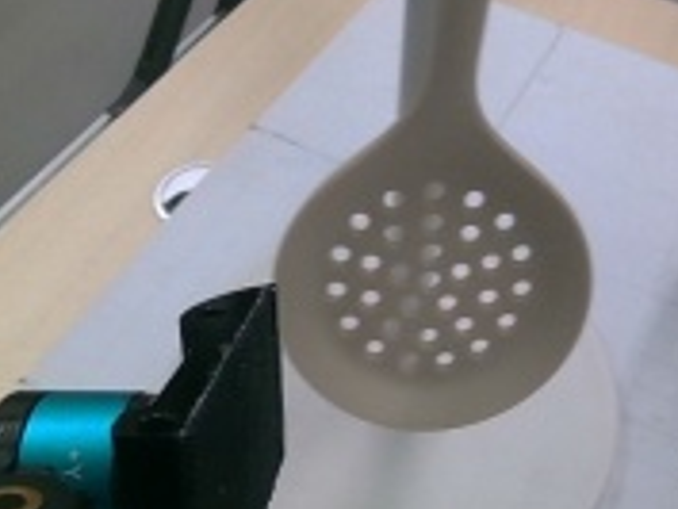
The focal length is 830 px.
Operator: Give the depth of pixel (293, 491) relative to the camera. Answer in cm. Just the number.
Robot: 35.6
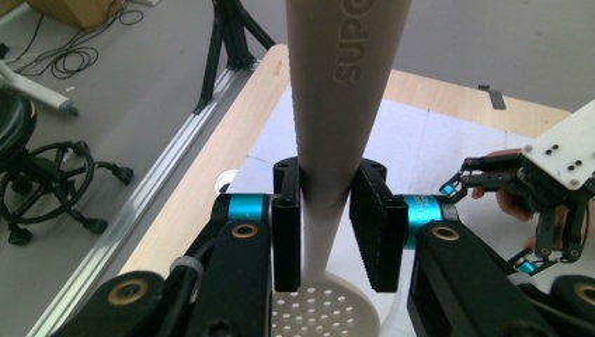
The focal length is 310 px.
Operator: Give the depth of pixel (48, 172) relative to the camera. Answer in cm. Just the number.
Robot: 102.0
